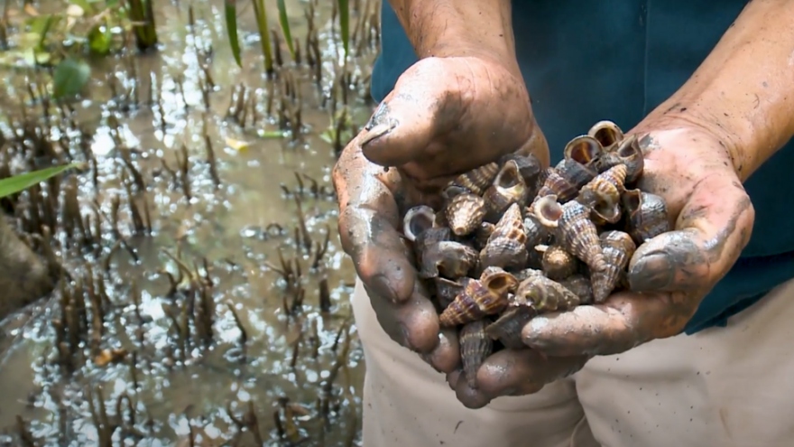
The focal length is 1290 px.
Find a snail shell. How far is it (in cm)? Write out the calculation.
Position in the image: (480, 298)
Endpoints: (441, 324), (512, 275)
Apparent size = √((512 − 441)² + (324 − 275)²) = 86 px
Actual size ≈ 3.6 cm
Depth = focal length × actual size ÷ apparent size = 1290 × 3.6 ÷ 86 = 54.0 cm
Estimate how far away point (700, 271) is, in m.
0.506
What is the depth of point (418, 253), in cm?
56.7
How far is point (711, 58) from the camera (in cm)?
57.6
